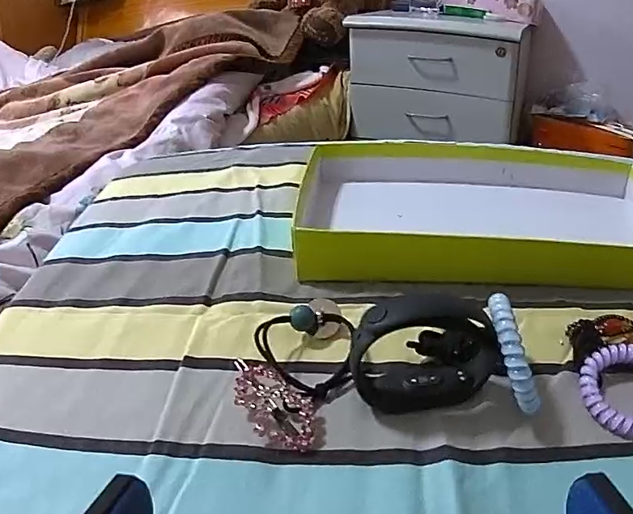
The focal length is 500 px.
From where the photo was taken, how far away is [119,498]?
93mm

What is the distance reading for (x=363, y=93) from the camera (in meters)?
1.156

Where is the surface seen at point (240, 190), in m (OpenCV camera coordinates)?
(-0.063, -0.056, 0.411)

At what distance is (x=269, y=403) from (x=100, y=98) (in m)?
1.130

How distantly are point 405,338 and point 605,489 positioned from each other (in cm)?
16.1

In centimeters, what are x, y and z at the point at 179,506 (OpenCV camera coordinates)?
(-5.5, 9.4, 17.0)

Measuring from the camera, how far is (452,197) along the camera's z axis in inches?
14.85

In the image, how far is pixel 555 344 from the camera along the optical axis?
0.235 m

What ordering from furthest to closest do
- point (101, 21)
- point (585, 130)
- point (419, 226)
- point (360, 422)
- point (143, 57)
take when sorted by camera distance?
point (101, 21) → point (143, 57) → point (585, 130) → point (419, 226) → point (360, 422)

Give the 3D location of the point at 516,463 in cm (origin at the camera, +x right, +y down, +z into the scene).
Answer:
(8.1, 8.2, 17.7)

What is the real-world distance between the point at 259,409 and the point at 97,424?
0.259 ft

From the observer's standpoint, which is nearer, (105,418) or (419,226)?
(105,418)

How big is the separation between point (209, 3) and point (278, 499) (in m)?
1.872

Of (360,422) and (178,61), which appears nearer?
(360,422)

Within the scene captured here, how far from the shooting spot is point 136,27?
1857 millimetres

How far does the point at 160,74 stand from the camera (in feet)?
3.561

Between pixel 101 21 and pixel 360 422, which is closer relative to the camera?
pixel 360 422

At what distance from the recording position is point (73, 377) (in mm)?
235

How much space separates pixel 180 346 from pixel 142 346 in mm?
23

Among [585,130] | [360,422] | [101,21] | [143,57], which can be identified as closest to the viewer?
[360,422]

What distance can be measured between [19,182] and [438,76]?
2.850 ft

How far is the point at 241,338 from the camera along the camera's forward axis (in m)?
0.252

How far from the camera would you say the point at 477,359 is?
0.213 m
